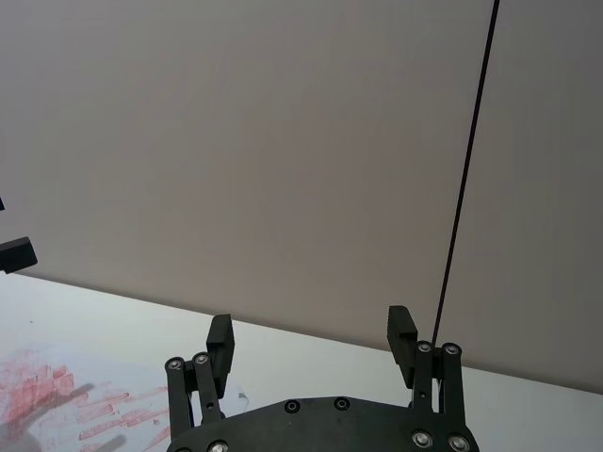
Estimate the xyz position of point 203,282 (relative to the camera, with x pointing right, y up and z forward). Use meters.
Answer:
(-0.144, -0.084, 0.558)

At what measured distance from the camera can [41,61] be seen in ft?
1.633

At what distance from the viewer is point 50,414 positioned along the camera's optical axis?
363mm

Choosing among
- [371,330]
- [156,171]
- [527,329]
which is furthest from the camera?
[156,171]

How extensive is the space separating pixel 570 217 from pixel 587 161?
52mm

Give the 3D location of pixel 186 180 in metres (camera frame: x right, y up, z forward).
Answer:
(-0.152, 0.062, 0.496)

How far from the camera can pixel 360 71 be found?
1.171 ft

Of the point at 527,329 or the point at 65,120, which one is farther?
the point at 65,120

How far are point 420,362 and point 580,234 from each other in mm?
290

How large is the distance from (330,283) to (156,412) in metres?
0.238

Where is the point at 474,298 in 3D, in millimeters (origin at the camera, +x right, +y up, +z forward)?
(191, -80, 403)

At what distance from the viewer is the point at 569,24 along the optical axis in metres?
0.283

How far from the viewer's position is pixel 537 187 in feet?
1.102

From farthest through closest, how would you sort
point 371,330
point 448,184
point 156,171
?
point 156,171 → point 371,330 → point 448,184

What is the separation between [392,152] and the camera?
1.233 ft

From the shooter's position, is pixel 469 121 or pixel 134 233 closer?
pixel 469 121

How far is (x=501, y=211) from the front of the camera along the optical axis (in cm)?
35.7

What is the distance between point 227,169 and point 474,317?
0.337 metres

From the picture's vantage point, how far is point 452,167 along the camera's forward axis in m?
0.359

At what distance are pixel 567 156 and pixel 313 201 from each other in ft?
0.810

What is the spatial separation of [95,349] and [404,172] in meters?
0.415

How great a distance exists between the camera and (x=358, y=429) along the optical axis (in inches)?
4.04
